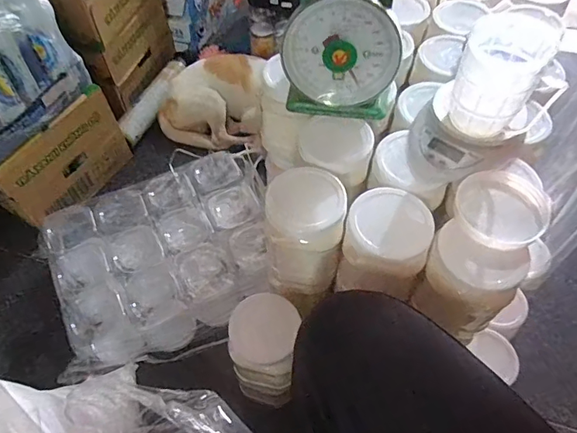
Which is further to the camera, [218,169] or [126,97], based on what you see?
[126,97]

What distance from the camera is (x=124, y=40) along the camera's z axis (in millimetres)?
1047

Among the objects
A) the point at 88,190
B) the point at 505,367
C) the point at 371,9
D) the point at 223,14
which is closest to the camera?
the point at 371,9

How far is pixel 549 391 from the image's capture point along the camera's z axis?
2.698 feet

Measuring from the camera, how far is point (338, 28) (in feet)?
1.74

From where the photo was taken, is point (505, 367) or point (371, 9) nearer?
point (371, 9)

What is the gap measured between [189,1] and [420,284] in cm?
98.0

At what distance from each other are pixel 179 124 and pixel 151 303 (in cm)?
45.8

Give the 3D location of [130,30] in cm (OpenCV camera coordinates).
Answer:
(-36.8, -43.3, 105.9)

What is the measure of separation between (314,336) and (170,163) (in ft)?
2.47

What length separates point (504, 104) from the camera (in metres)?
0.49

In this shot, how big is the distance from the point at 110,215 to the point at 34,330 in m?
0.29

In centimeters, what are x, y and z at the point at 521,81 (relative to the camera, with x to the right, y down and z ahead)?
(22.7, -13.2, 46.6)

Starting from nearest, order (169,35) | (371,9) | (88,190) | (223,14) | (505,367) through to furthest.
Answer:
(371,9) < (505,367) < (88,190) < (169,35) < (223,14)

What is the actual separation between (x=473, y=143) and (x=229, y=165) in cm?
50.3

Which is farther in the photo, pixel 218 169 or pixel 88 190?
pixel 88 190

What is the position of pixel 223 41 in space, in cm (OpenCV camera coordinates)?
(-20.3, -54.4, 143.4)

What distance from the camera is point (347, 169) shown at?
579 millimetres

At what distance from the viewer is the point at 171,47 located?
1250 mm

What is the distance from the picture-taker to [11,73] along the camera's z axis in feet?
2.56

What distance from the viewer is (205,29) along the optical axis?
1312 mm

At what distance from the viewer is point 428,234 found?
51.9cm

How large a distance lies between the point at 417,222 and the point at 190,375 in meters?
0.56
